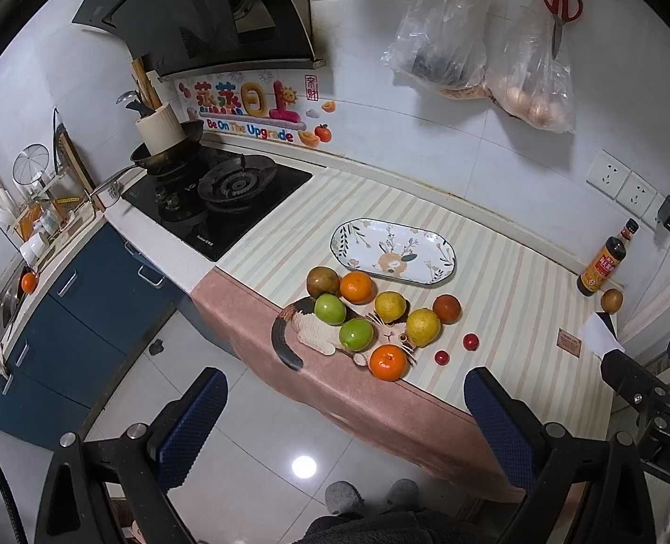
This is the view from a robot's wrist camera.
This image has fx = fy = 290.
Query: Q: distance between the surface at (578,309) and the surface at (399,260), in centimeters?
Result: 48.0 cm
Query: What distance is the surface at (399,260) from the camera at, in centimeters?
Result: 62.2 cm
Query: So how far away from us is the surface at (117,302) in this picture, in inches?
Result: 42.3 in
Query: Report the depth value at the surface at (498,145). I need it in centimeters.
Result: 52.8 cm
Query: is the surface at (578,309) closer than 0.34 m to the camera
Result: no
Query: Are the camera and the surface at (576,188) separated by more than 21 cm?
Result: yes
